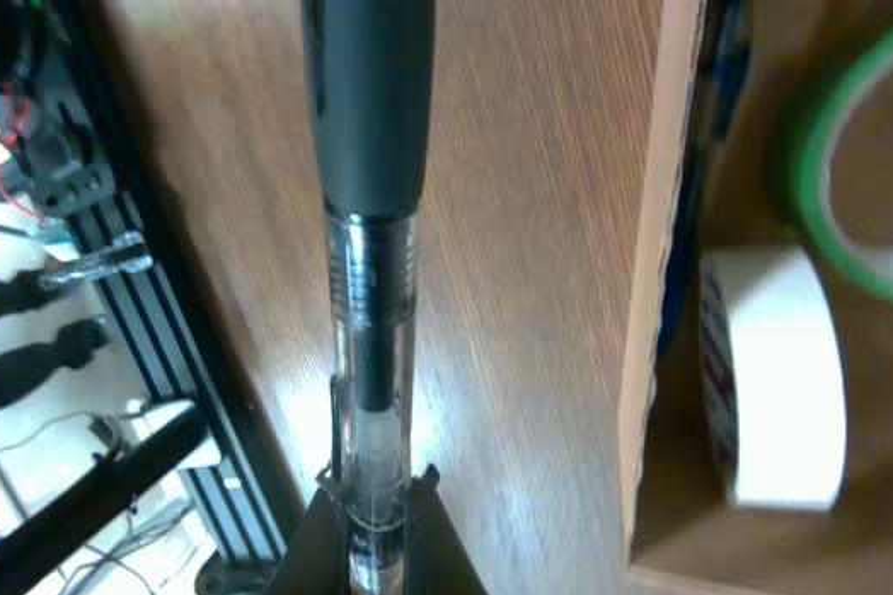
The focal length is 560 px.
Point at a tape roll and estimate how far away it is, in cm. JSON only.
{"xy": [772, 372], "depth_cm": 15.4}
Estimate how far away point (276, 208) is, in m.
0.295
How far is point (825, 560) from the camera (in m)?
0.175
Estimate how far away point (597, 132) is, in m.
0.228
